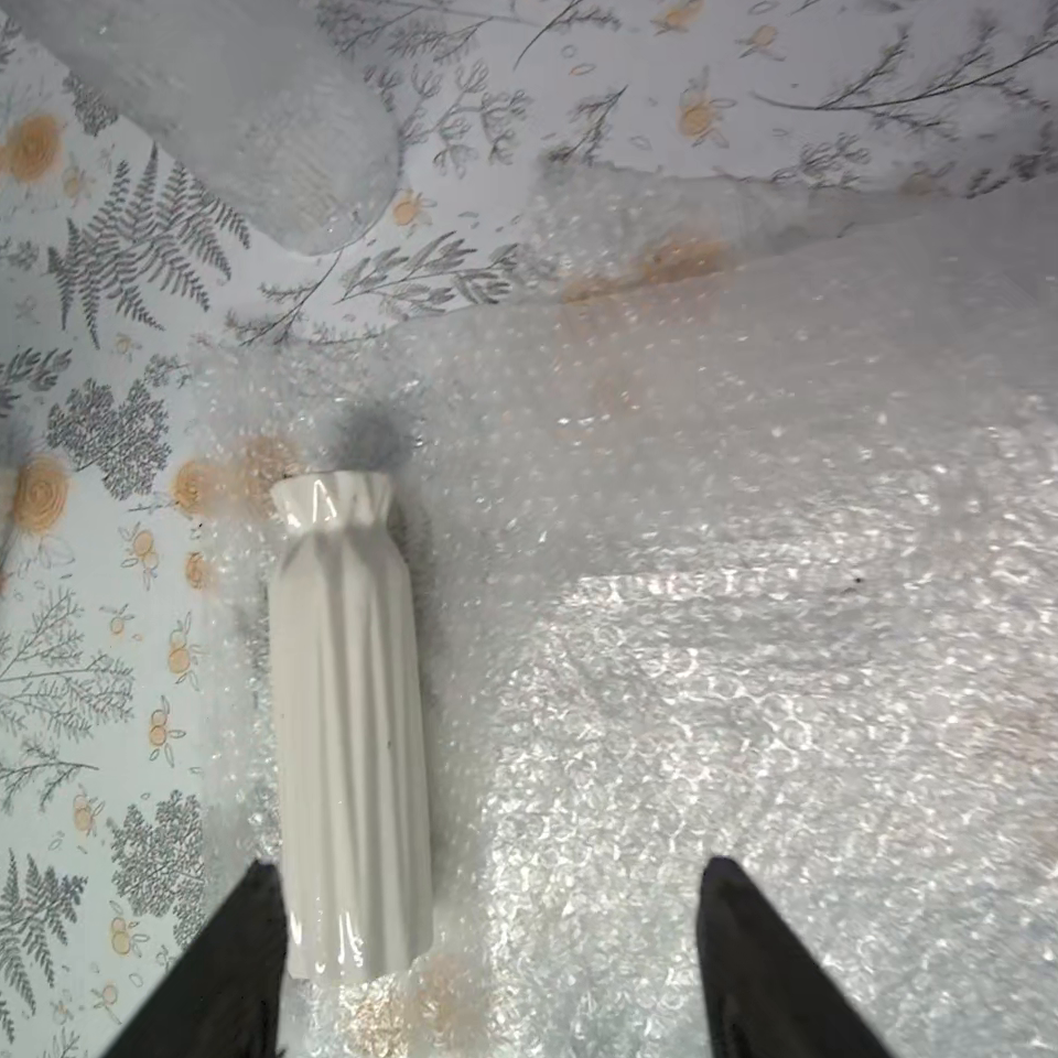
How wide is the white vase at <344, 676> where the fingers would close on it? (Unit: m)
Somewhere near 0.058 metres.
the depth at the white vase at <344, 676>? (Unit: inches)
That's 11.4 inches.
